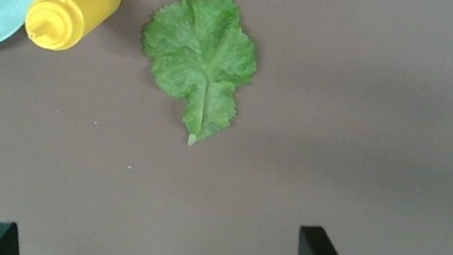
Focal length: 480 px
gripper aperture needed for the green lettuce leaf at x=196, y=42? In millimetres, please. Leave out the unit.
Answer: 110
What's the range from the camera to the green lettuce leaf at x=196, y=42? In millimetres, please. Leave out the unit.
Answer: 511
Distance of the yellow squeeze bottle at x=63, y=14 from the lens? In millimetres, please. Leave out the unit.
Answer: 367
